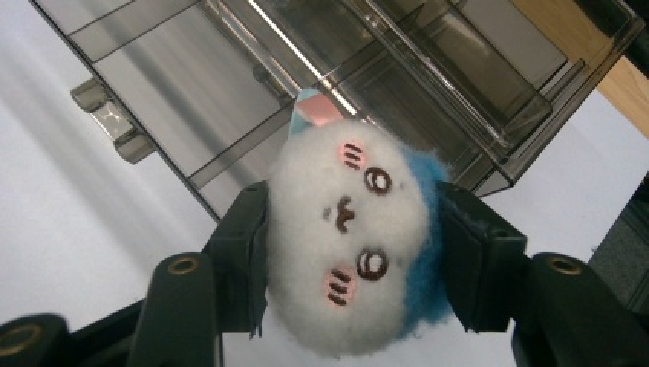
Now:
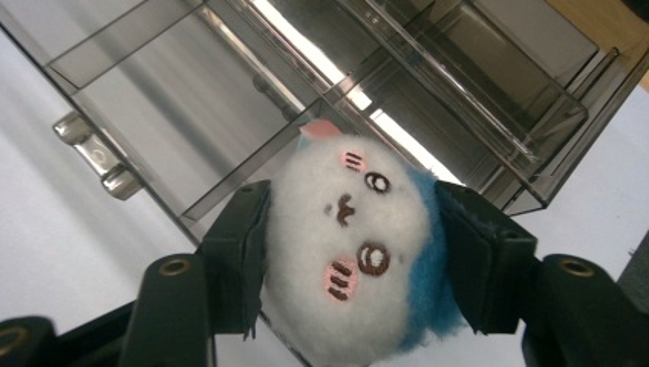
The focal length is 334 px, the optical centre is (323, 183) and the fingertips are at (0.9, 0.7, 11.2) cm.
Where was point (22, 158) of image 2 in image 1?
[24, 130]
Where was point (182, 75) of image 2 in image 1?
[184, 61]
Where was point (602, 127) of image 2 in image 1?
[563, 121]
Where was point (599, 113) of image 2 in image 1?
[561, 109]
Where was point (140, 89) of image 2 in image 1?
[142, 72]
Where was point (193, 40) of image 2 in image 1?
[196, 30]
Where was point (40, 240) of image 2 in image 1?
[38, 210]
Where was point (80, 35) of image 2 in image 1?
[89, 17]
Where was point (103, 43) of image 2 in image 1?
[108, 27]
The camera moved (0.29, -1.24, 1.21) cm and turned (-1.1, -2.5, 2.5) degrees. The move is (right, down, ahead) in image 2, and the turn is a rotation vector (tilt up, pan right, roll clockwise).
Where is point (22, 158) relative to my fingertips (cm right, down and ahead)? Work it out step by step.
In image 1: (24, 130)
Lens distortion: small
Without the rotation = (24, 130) rotated by (1.1, 2.5, -2.5) degrees = (46, 138)
Disparity in x = 46 − 22 = 24 px
Pixels from centre = 46 − 323 = -277 px
Depth = (focal length × move right − pixels from centre × move ahead) ÷ disparity = (334 × 0.29 − (-277) × 1.21) ÷ 24 = (96.86 − (-335.17)) ÷ 24 = 432.03 ÷ 24 = 18.0 cm
Right of the camera ≈ -16.4 cm
Down from the camera ≈ -1.4 cm
Offset = (right, down, depth) − fingertips = (-16.4, -1.4, 18.0) − (0.9, 0.7, 11.2) = (-17.3, -2.1, 6.8) cm
Between the fingers? no
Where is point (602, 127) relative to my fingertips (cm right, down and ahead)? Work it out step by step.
In image 1: (563, 121)
Lens distortion: small
Without the rotation = (563, 121) rotated by (1.1, 2.5, -2.5) degrees = (584, 101)
Disparity in y = 101 − 127 = -26 px
Pixels from centre = 101 − 183 = -82 px
Depth = (focal length × move down − pixels from centre × move ahead) ÷ disparity = (334 × (-1.24) − (-82) × 1.21) ÷ (-26) = (-414.16 − (-99.22)) ÷ (-26) = -314.94 ÷ (-26) = 12.1 cm
Right of the camera = (x − centre x) × depth ÷ focal length = (602 − 323) × 12.1 ÷ 334 = 10.1 cm
Down from the camera = (y − centre y) × depth ÷ focal length = (127 − 183) × 12.1 ÷ 334 = -2.0 cm
Offset = (right, down, depth) − fingertips = (10.1, -2.0, 12.1) − (0.9, 0.7, 11.2) = (9.2, -2.7, 0.9) cm
Between the fingers? no
